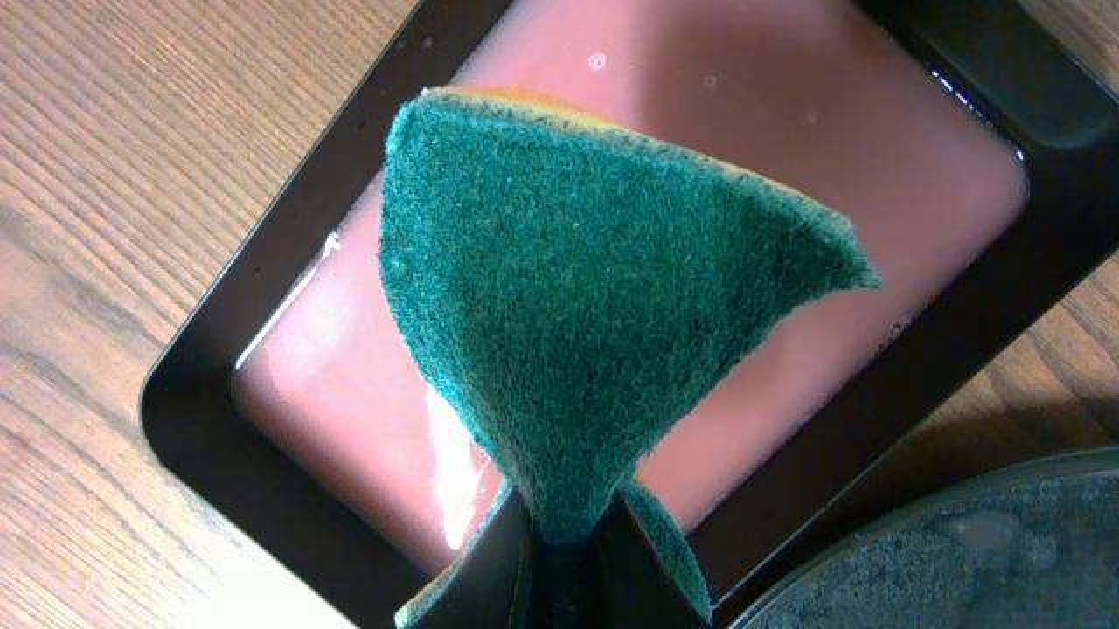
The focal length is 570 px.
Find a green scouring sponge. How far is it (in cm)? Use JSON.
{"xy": [600, 261], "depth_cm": 7.3}
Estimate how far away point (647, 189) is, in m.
0.07
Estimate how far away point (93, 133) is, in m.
0.22
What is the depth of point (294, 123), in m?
0.21
